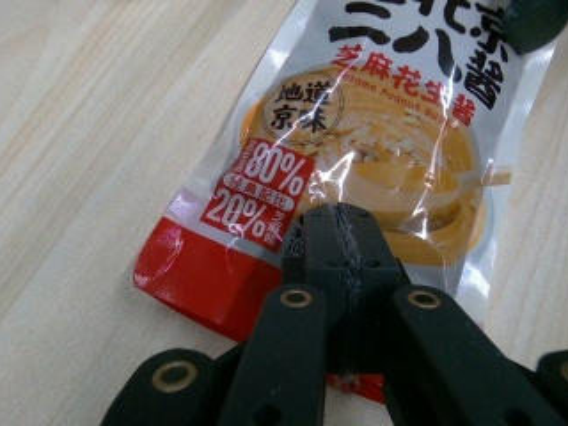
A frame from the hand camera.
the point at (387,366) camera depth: 7 centimetres
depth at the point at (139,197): 12 centimetres
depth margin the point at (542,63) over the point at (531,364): 3 centimetres
